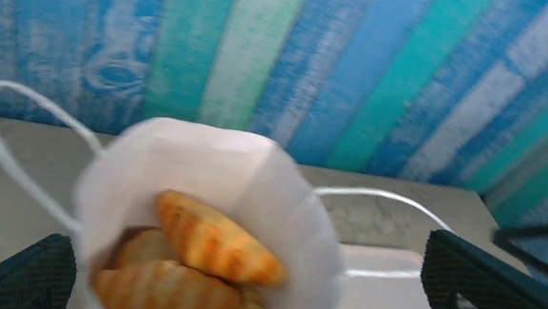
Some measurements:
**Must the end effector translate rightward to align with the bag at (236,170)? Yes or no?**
no

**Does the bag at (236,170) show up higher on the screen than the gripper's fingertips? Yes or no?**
Yes.

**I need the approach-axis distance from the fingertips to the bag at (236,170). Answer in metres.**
Looks like 0.244 metres.

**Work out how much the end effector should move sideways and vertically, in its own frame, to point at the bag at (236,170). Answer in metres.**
It's 0.011 metres left and 0.141 metres down in the gripper's frame.

